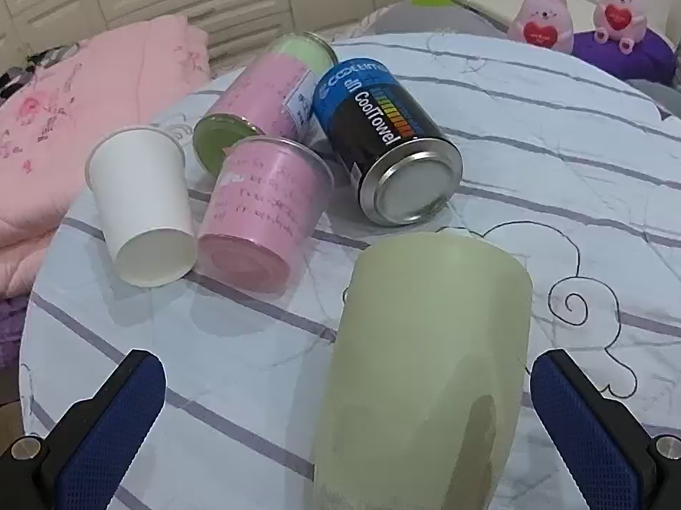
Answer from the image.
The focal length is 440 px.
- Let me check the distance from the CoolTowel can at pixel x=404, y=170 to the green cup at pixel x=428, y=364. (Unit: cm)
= 12.4
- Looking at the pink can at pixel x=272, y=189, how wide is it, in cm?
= 5.8
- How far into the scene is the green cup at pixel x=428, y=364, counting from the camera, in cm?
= 13.3
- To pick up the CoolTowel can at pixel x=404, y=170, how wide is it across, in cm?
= 5.6
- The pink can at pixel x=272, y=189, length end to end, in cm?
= 8.7
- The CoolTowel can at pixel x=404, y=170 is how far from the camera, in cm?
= 23.3
